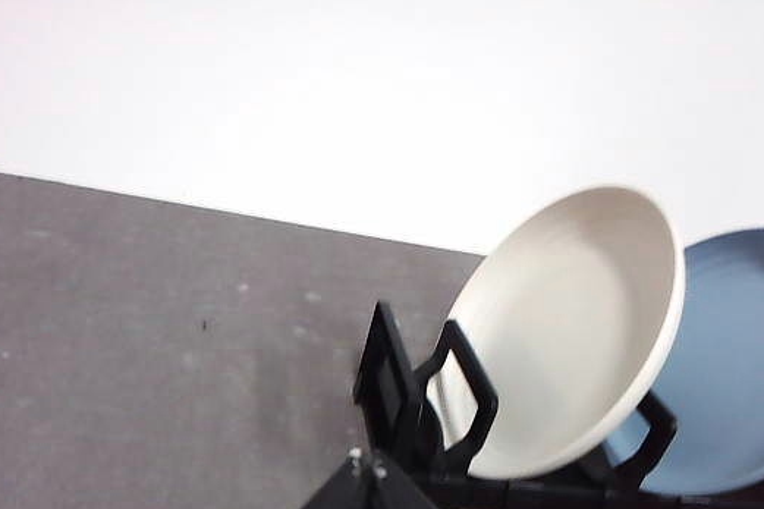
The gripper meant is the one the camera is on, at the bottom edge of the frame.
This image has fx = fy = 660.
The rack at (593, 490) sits 34 centimetres from the gripper's fingertips.
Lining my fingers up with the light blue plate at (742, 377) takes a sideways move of 25 centimetres to the right.
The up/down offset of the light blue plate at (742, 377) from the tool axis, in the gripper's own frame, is 11 centimetres down.
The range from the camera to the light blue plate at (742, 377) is 44 centimetres.
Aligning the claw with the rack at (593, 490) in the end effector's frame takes 14 centimetres to the right and 17 centimetres down.
